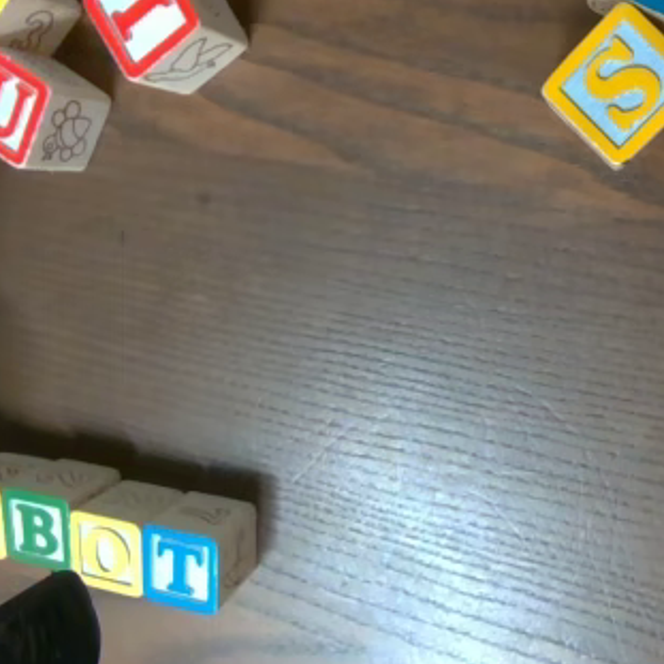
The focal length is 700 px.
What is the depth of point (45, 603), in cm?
8.5
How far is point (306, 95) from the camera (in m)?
0.225
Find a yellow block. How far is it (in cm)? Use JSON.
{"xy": [103, 539], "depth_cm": 24.8}
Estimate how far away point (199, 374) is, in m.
0.257
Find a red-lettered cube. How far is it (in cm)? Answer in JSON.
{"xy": [33, 112], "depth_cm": 21.6}
